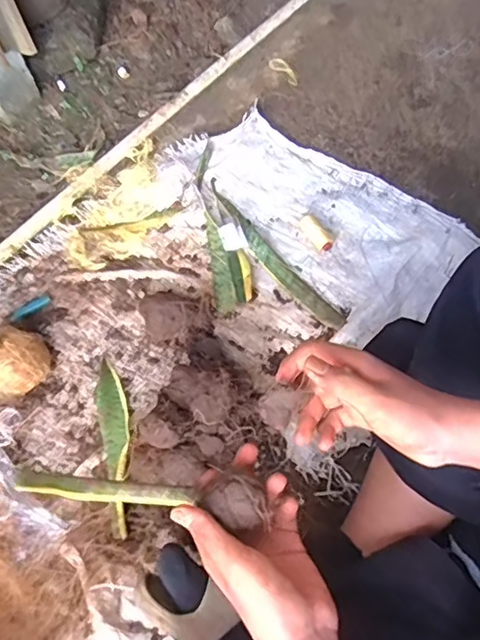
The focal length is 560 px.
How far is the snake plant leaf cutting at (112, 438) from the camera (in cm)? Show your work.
Endpoints: (101, 363), (127, 536)
True size ≈ 20.3 cm
Size in the image = √((127 - 101)² + (536 - 363)²) = 175 px
Distance from the camera = focal length · true size / size in the image = 560 · 20.3 / 175 = 65.0 cm
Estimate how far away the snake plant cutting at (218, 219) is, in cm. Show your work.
Endpoints: (209, 140), (238, 307)
True size ≈ 24.0 cm
Size in the image = √((238 - 209)² + (307 - 140)²) = 169 px
Distance from the camera = focal length · true size / size in the image = 560 · 24.0 / 169 = 79.5 cm
